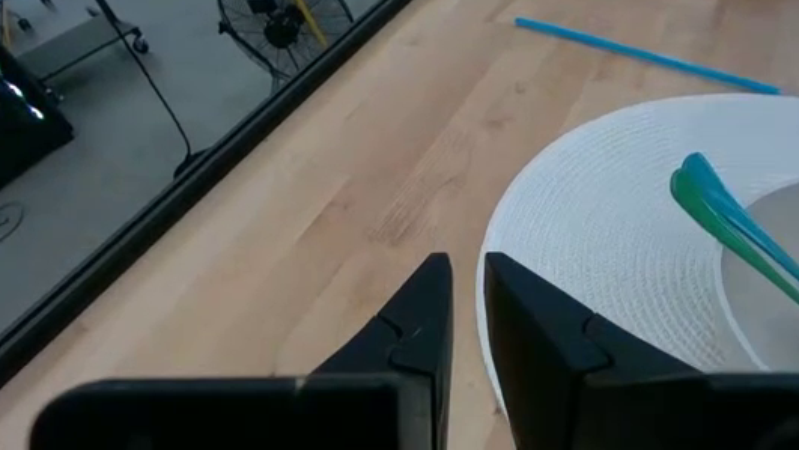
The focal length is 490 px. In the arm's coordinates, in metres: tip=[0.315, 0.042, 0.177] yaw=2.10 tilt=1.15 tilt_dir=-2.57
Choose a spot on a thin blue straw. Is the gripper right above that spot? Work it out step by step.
Thin blue straw: at (641, 53)
Where the gripper would land: below the image
Error right in the image ≈ 0.185 m
Error up in the image ≈ 0.350 m
Image right, in the arm's axes = (cos(yaw), sin(yaw)) = (cos(2.10), sin(2.10)) = (-0.505, 0.863)
Image up, in the arm's axes = (-sin(yaw), cos(yaw)) = (-0.863, -0.505)
Move = error right · image right + error up · image up = 0.185 · (-0.505, 0.863) + 0.350 · (-0.863, -0.505) = (-0.395, -0.017) m
Target = tip + move = (0.315, 0.042) + (-0.395, -0.017) = (-0.080, 0.025) m
Distance to move = √((-0.395)² + (-0.017)²) = 0.395 m
Lined up (within 0.02 m)? 0.395 ≥ 0.02, so no
